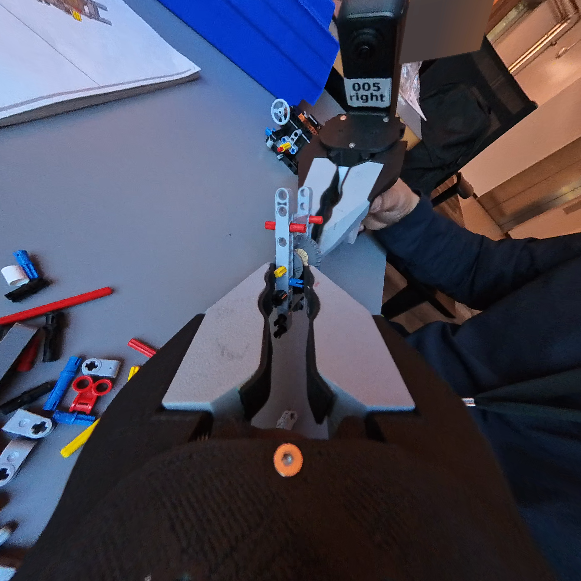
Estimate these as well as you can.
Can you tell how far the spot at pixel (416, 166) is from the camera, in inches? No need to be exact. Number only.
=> 38
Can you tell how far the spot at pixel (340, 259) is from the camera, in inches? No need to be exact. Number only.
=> 12
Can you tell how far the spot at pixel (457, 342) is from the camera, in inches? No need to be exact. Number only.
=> 12
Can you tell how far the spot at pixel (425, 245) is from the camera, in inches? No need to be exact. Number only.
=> 14
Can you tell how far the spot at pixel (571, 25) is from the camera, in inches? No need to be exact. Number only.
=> 162
